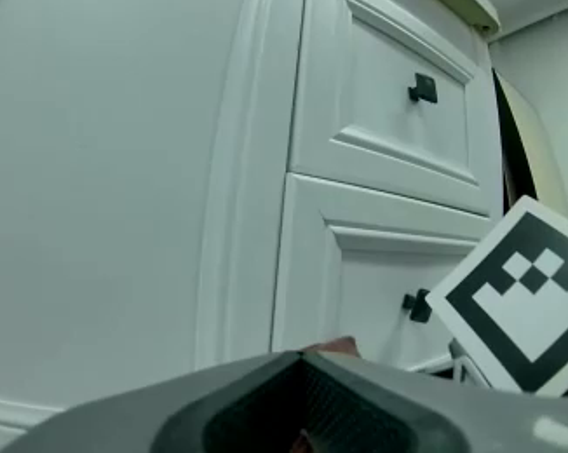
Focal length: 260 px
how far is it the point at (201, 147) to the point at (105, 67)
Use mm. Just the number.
86
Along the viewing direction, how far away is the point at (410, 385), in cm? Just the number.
7.3
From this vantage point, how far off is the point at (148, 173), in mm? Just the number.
151
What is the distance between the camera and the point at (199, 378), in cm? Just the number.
8.2
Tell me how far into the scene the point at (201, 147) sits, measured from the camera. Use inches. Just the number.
6.4
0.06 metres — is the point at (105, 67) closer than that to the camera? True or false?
False
